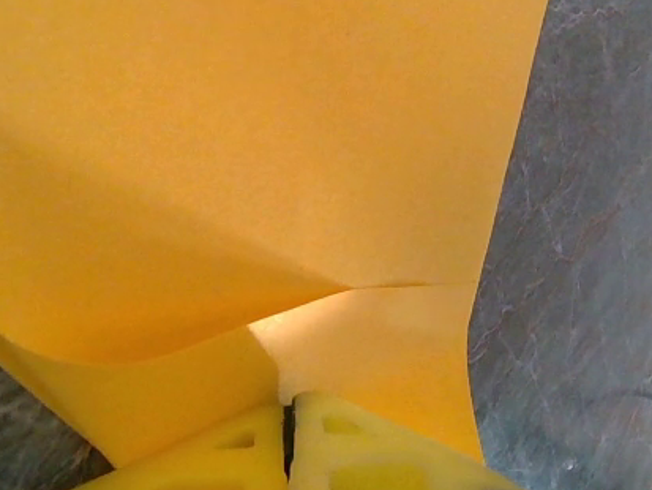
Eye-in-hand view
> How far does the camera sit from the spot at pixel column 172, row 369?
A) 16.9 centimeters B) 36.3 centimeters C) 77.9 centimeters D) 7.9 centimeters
D
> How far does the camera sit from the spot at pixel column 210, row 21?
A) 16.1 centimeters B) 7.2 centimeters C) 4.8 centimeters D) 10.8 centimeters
B
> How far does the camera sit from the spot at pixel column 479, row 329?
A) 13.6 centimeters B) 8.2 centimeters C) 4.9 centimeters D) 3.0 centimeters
A
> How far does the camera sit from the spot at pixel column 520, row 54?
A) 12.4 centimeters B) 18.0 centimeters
A
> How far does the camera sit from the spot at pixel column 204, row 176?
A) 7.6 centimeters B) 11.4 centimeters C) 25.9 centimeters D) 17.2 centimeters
A
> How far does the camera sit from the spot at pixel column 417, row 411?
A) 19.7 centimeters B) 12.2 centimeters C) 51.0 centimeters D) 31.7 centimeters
B
